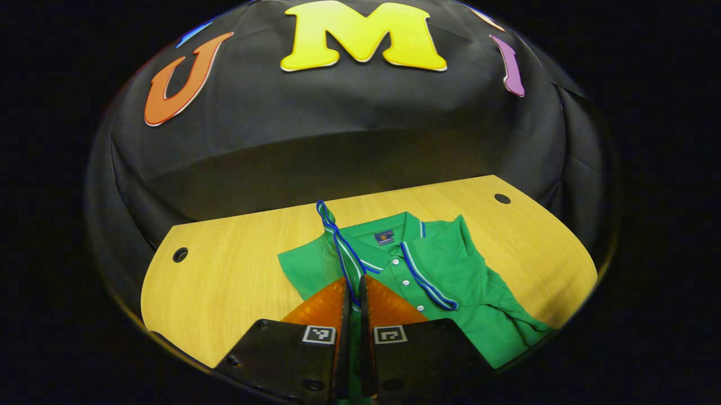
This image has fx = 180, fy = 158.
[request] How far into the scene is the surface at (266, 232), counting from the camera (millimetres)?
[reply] 315 millimetres.
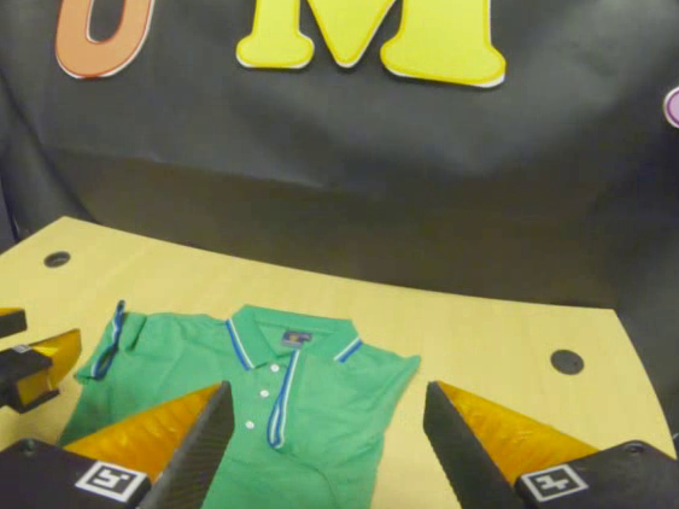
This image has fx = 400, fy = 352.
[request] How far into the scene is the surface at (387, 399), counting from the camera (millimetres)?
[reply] 400 millimetres.
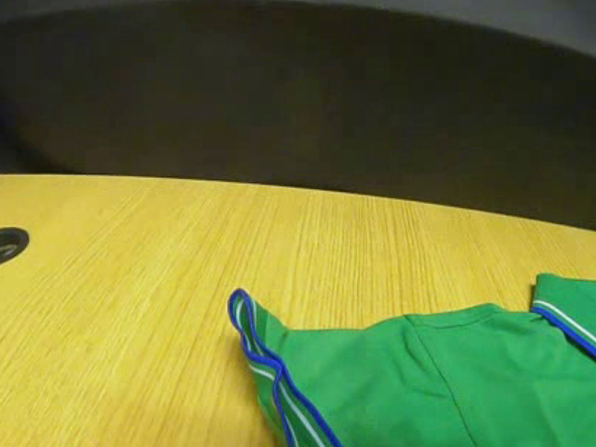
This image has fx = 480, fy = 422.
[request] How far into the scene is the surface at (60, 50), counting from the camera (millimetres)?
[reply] 311 millimetres.
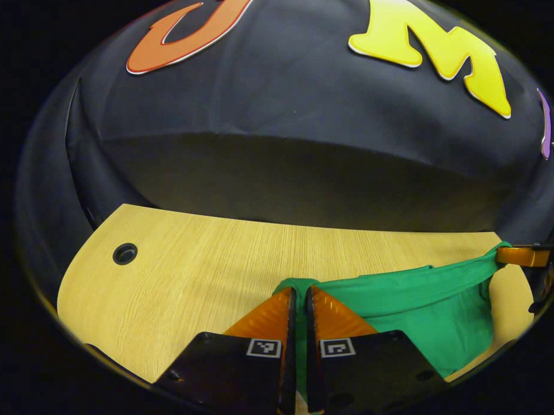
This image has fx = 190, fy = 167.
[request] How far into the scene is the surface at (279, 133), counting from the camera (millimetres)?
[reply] 237 millimetres.
